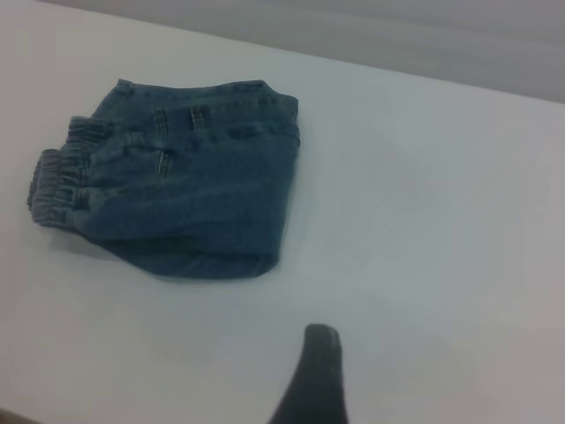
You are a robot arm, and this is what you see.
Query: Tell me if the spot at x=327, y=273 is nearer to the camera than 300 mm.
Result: no
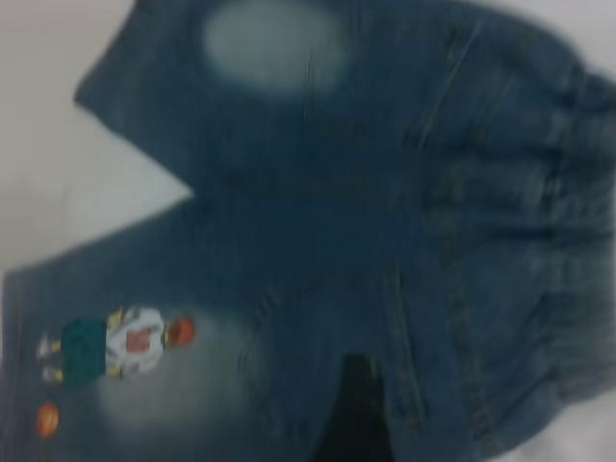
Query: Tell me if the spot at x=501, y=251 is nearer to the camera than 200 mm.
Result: no
